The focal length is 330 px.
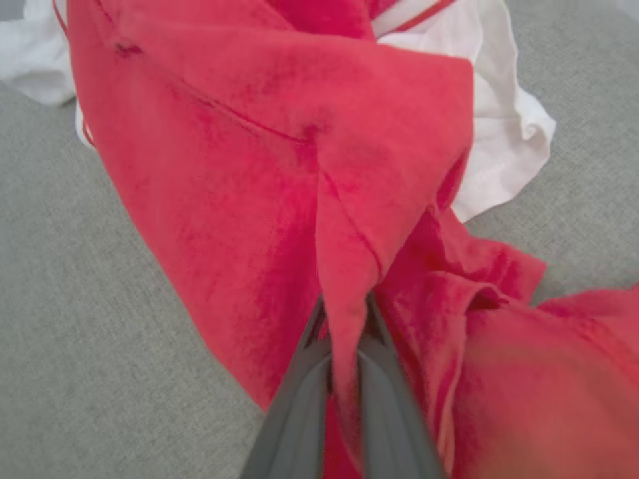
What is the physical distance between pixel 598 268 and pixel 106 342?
0.23 meters

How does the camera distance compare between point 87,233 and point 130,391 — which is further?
point 87,233

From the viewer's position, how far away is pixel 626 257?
5.53 inches

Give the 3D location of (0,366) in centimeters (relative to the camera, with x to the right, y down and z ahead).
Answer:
(-15.6, 6.3, 16.4)

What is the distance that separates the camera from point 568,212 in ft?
0.49

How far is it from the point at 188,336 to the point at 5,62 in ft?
0.59

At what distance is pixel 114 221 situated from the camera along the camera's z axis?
0.17 meters

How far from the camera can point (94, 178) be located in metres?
0.19

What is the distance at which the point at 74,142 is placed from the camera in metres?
0.20

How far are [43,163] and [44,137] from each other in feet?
0.07

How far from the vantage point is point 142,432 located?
5.54 inches

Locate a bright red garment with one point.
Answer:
(258, 166)

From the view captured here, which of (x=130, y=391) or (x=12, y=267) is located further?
(x=12, y=267)

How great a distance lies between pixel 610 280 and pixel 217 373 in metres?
0.17

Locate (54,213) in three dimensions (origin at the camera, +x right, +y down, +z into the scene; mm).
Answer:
(-144, -14, 185)

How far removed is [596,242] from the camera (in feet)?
0.47

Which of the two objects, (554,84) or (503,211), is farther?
(554,84)

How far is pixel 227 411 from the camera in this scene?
0.450 feet
